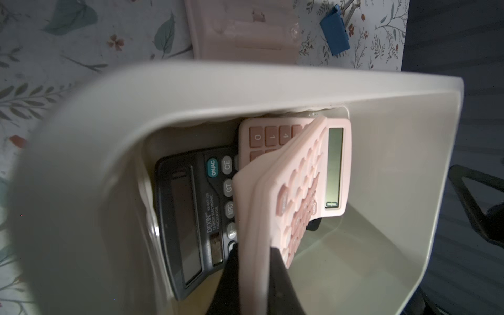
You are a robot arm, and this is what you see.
**Question:** Does the TCP fall short of the black calculator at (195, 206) after 2 cm along its heading?
1: Yes
2: No
**Answer:** 1: Yes

**Question:** teleop check: sideways distance from claw to the black calculator?
1: 5 cm right
2: 5 cm left
**Answer:** 2: 5 cm left

